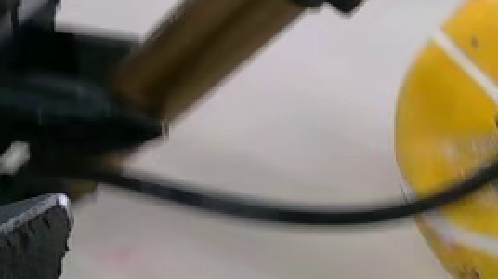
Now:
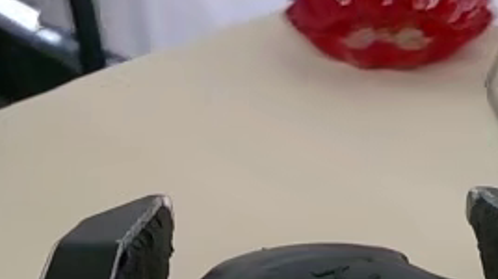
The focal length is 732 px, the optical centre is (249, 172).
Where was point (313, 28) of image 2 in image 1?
out of view
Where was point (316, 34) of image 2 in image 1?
out of view
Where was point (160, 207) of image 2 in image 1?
on the gripper
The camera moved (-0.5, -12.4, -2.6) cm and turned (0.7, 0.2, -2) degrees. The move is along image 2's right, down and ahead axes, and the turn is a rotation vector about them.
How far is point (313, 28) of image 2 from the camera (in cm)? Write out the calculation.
Match in image 1: out of view, so can't triangulate
Depth by eye ≈ 82.7 cm
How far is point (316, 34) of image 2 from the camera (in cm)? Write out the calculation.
Match in image 1: out of view, so can't triangulate
Depth by eye ≈ 81.5 cm
